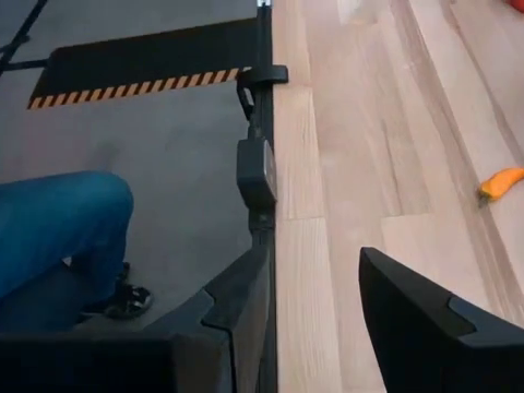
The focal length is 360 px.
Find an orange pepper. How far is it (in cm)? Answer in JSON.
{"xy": [495, 187], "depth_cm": 29.9}
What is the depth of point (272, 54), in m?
0.442
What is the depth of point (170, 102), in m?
1.647
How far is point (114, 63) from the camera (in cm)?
183.9
